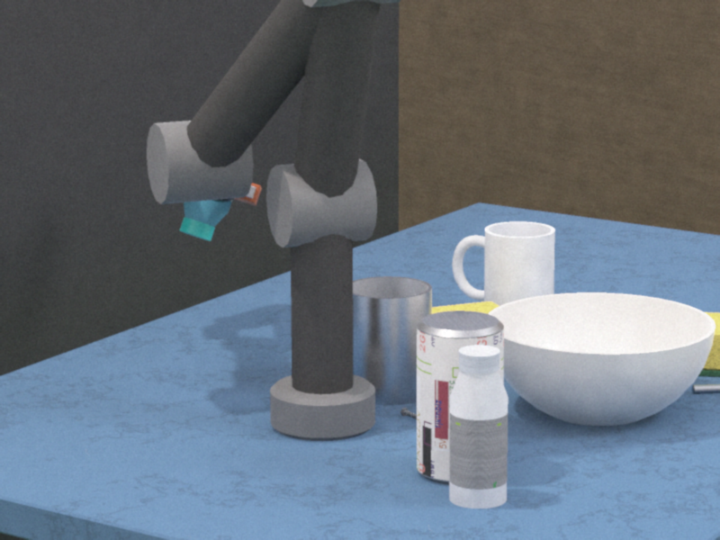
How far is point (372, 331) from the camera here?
2014 mm

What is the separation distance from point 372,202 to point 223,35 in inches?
26.01

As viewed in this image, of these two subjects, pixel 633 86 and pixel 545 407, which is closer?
pixel 545 407

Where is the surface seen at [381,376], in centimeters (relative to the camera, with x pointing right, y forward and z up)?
(1.8, 202.1, -9.0)

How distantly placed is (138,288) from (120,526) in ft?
2.386

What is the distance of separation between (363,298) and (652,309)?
0.835 feet

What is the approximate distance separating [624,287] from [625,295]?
330 mm

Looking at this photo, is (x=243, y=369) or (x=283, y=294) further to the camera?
(x=283, y=294)

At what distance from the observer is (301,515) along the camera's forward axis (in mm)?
1767

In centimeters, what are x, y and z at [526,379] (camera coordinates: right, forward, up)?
(13.5, 194.2, -8.8)

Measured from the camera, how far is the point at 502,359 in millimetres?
1826

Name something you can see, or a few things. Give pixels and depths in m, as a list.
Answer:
- mug (389, 334): 2.012 m

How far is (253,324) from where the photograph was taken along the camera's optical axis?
2276mm

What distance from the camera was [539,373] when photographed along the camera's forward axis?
1928 mm

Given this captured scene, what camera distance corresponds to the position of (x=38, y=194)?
2305mm

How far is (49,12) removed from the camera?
2284mm

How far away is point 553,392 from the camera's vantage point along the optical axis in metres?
1.934

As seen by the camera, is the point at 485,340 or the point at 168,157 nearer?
the point at 485,340
